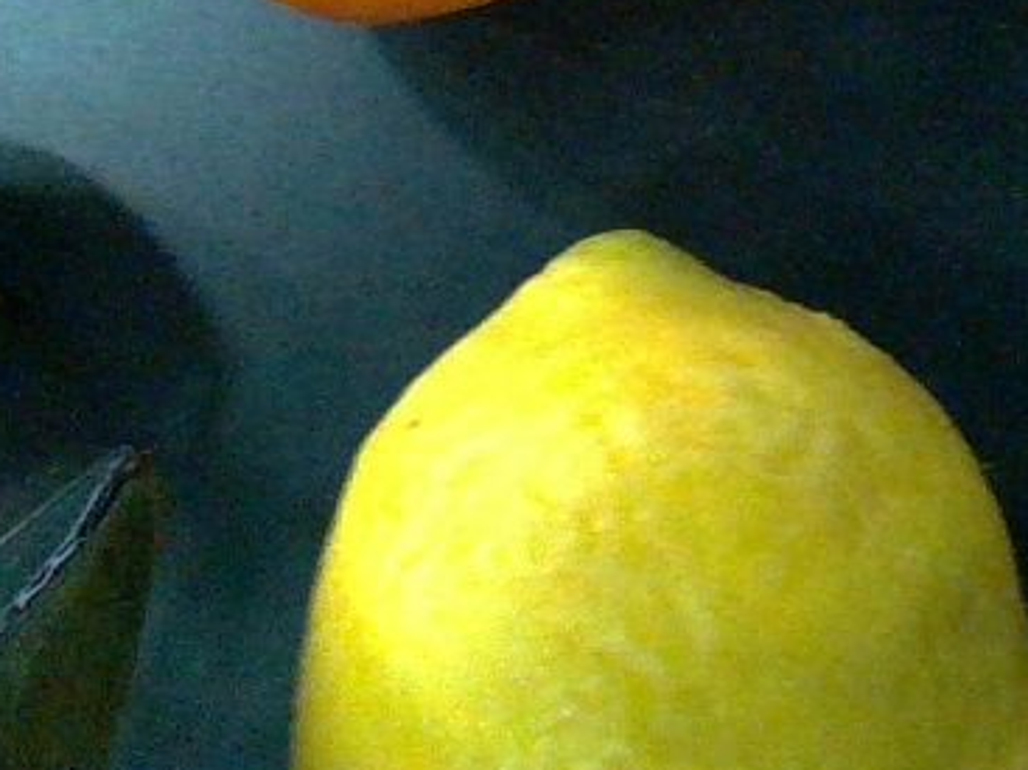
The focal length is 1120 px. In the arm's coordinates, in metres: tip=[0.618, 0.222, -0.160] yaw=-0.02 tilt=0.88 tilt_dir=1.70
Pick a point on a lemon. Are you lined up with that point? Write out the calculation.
Lemon: pixel (668, 597)
Going straight down, the gripper lands at: (600, 493)
Offset right in the picture ≈ 0.006 m
Offset up in the picture ≈ -0.010 m
Picture right, in the arm's axes = (cos(yaw), sin(yaw)) = (cos(-0.02), sin(-0.02)) = (1.000, -0.020)
Picture up, in the arm's axes = (-sin(yaw), cos(yaw)) = (0.020, 1.000)
Move = offset right × picture right + offset up × picture up = 0.006 × (1.000, -0.020) + (-0.010) × (0.020, 1.000) = (0.006, -0.010) m
Goal = tip + move = (0.618, 0.222) + (0.006, -0.010) = (0.624, 0.212) m
Distance to move = √(0.006² + (-0.010)²) = 0.012 m
Lined up (within 0.02 m)? 0.012 < 0.02, so yes
